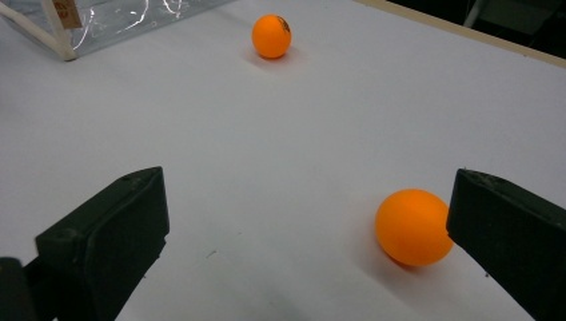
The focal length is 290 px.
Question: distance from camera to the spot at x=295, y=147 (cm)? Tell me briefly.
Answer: Somewhere near 21.7 cm.

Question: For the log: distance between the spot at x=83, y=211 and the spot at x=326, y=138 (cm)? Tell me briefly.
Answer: Best guess: 18.2 cm.

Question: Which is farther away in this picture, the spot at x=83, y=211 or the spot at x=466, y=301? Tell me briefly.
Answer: The spot at x=466, y=301, I'd say.

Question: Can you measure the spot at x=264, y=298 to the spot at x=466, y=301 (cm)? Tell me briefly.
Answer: Somewhere around 10.5 cm.

